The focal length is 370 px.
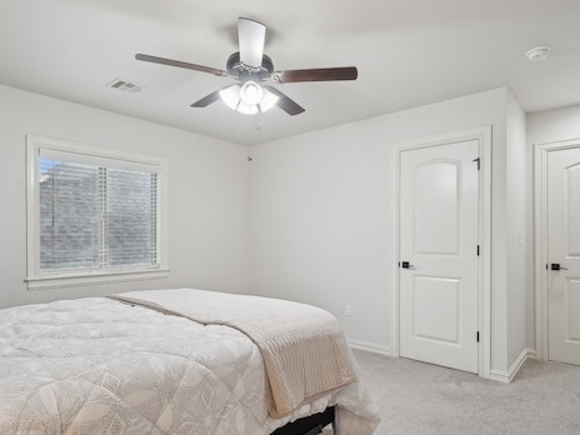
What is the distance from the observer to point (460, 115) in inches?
134

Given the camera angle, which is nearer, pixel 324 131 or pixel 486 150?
pixel 486 150

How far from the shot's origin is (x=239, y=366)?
1535 mm

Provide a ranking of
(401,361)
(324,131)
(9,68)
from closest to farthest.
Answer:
(9,68), (401,361), (324,131)

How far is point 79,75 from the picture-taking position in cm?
292

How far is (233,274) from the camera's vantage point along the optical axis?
15.9ft

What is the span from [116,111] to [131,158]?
46cm

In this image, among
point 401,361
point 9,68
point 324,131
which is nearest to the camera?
point 9,68

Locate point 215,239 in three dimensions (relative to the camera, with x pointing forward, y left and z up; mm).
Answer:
(4669, 936, -281)

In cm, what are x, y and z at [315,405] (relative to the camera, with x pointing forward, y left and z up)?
(182, -13, -94)

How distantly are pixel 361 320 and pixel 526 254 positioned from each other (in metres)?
1.76

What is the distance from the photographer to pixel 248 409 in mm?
1531

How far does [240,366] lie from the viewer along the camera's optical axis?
154 centimetres

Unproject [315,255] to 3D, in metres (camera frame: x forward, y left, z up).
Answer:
(4.41, -0.30, -0.46)

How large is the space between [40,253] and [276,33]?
8.95ft

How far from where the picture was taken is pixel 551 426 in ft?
7.53

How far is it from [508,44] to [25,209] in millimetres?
3876

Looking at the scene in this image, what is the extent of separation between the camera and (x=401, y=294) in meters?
3.70

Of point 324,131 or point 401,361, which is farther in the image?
point 324,131

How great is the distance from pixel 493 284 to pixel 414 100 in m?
1.77

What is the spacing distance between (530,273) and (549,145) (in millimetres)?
1256

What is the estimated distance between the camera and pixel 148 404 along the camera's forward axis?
1.23 meters

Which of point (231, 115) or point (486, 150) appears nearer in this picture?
point (486, 150)
